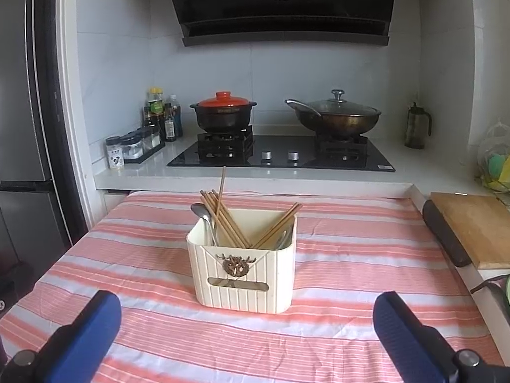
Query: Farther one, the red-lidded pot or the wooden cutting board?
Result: The red-lidded pot.
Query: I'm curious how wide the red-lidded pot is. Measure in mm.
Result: 205 millimeters.
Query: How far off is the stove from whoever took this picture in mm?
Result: 1054 millimeters.
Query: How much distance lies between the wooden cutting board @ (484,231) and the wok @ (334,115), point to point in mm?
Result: 595 millimeters.
